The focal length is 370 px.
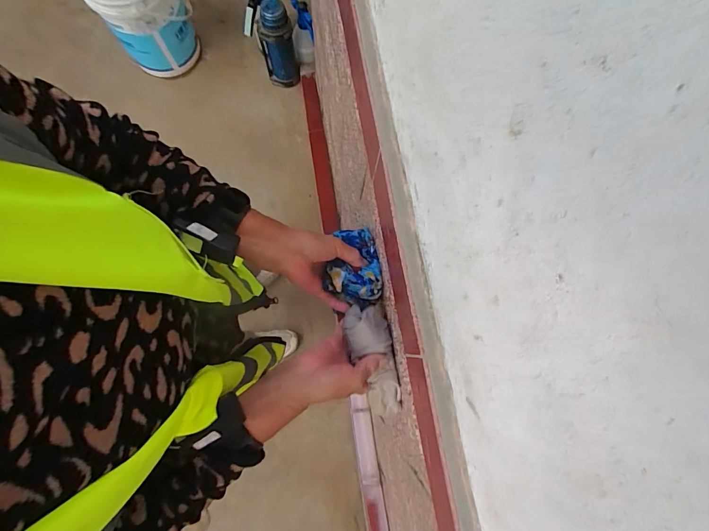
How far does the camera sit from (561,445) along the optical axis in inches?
6.14

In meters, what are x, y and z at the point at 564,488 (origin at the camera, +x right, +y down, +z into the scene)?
(0.091, 0.096, 0.158)

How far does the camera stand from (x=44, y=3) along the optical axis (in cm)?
161.6

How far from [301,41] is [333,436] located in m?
1.463

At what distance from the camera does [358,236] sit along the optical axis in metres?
0.518

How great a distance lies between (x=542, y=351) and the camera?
15.9cm

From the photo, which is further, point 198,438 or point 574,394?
point 198,438

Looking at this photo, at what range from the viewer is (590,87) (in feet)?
0.367

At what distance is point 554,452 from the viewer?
162mm

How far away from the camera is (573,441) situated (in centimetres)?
14.7

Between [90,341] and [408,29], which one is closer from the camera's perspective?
[90,341]

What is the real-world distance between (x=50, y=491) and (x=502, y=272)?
0.907ft

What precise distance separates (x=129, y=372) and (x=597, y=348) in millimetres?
297

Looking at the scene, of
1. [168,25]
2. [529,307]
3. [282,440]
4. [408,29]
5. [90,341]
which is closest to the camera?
[529,307]

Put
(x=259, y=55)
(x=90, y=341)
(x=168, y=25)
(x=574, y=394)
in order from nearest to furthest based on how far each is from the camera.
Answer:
(x=574, y=394) → (x=90, y=341) → (x=168, y=25) → (x=259, y=55)

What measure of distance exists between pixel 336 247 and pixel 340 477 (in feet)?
3.282

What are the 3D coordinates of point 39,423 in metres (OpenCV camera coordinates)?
(-0.178, 0.089, 0.207)

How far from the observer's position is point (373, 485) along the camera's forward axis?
3.674 feet

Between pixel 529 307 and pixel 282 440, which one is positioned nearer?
pixel 529 307

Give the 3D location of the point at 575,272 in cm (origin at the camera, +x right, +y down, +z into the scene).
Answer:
(8.0, 0.2, 13.1)

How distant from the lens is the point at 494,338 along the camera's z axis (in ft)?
0.668

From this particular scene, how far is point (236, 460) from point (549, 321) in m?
0.351

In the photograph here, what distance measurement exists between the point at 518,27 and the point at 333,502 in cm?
133.3
